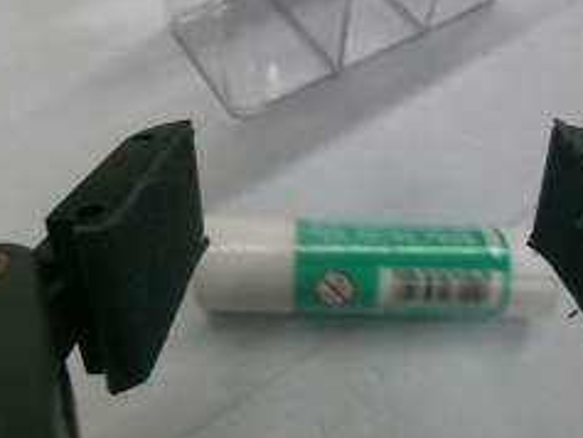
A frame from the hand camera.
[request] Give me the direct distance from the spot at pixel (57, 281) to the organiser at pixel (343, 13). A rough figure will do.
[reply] 154 mm
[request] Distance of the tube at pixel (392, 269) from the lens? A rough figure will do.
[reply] 136 mm
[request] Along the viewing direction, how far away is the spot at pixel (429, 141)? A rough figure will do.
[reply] 183 mm
